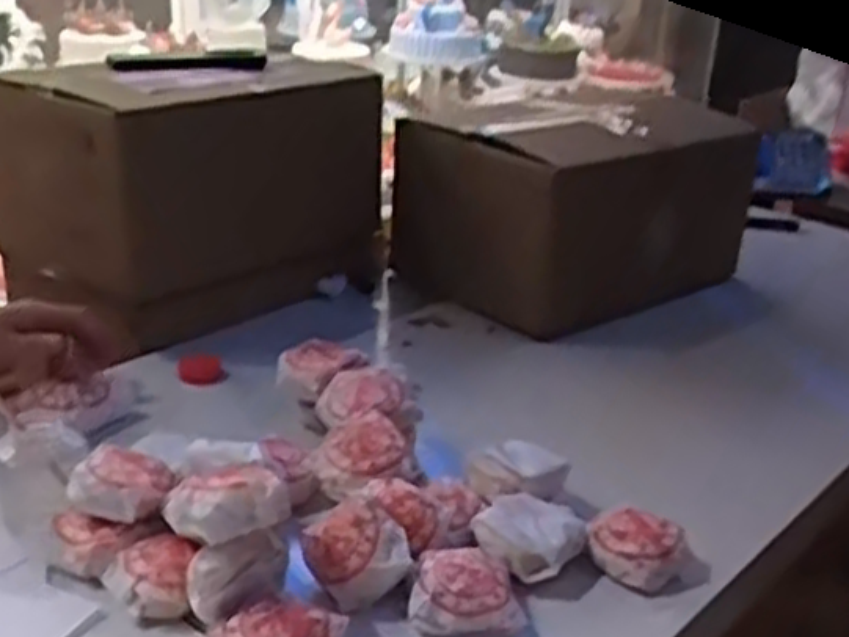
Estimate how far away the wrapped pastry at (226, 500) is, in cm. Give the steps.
Endpoints: (163, 518), (287, 487)
Real size: about 8.0 cm
Size in the image = sqrt((287 - 163)^2 + (518 - 487)^2) = 128 px
Focal length: about 1080 px
Depth = focal length * real size / size in the image = 1080 * 8.0 / 128 = 67.5 cm
